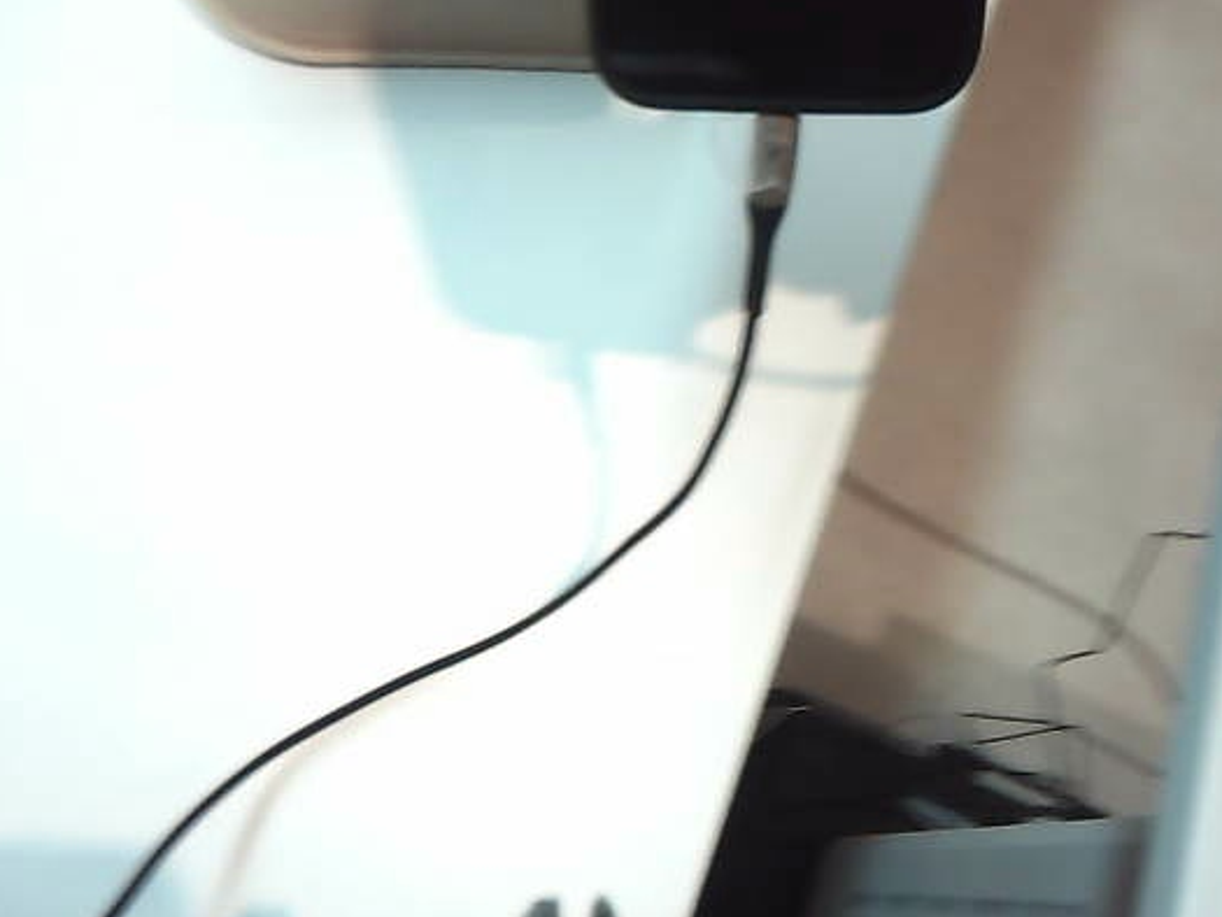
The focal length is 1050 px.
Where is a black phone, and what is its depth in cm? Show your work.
Location: (799, 36)
Edge pixels: (592, 33), (981, 33)
Size in the image = 981 − 592 = 389 px
Actual size ≈ 7.9 cm
Depth = focal length × actual size ÷ size in the image = 1050 × 7.9 ÷ 389 = 21.3 cm
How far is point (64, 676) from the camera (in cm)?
27.6
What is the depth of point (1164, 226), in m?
1.46
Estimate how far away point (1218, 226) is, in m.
1.50
